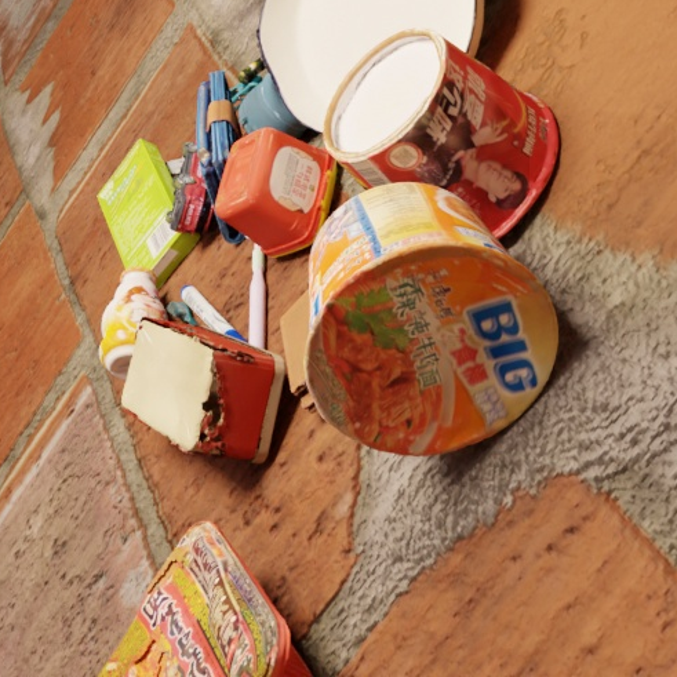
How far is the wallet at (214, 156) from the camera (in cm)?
116.3
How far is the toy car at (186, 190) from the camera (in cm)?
122.0
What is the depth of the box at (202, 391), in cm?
100.3
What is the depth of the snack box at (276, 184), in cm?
105.8
